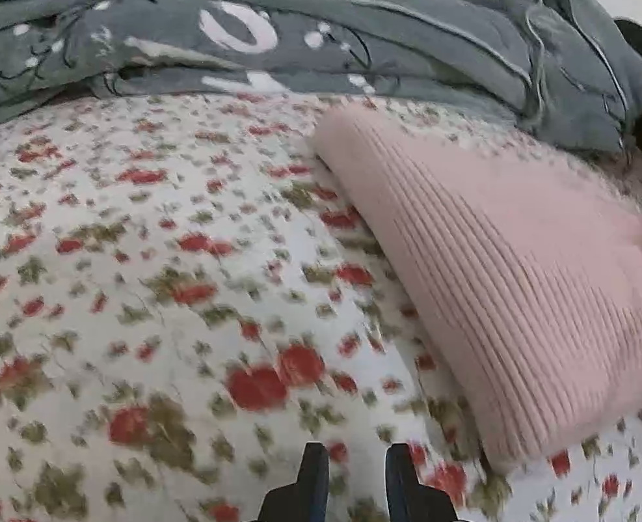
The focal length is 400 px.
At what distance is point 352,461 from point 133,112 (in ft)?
1.342

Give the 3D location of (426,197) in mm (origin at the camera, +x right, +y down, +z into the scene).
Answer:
(53, -34, 201)

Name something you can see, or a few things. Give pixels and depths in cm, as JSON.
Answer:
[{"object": "grey patterned blanket", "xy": [232, 39], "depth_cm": 40.9}, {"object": "flowered bed sheet", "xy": [102, 325], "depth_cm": 16.2}, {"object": "folded pink ribbed sweater", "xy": [518, 293], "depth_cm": 15.2}]

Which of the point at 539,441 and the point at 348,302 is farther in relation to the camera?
the point at 348,302

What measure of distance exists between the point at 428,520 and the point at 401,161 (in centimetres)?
19.6

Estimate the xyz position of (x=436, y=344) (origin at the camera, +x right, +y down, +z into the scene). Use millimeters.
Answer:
(52, 37, 173)

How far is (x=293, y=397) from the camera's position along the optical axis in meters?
0.148

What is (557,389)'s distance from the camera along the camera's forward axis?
129 mm

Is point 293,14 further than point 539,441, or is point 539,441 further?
point 293,14

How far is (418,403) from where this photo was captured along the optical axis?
153 millimetres

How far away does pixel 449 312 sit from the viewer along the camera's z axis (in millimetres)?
166

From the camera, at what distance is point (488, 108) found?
56.1 cm

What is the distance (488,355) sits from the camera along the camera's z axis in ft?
0.479

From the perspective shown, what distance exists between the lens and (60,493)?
103 mm

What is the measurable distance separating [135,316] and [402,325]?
126 millimetres

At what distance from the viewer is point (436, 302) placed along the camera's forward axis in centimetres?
17.3

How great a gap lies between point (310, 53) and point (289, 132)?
15.3cm

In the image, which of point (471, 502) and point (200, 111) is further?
point (200, 111)
